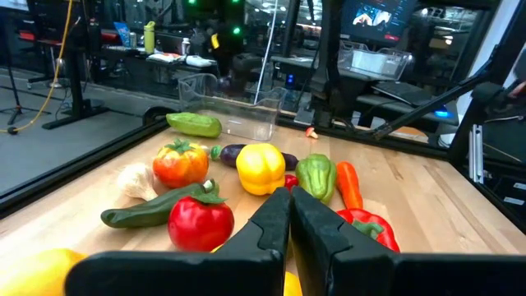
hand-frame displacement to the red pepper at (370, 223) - 9.7 centimeters right, 10.7 centimeters down and 13.5 centimeters forward
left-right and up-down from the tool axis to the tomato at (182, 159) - 13.3 centimeters left and 8.9 centimeters down
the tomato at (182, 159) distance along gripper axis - 26.4 centimeters
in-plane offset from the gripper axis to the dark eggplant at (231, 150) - 7.4 centimeters left and 11.1 centimeters down
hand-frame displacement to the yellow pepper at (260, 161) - 1.9 centimeters left, 9.9 centimeters down and 28.0 centimeters forward
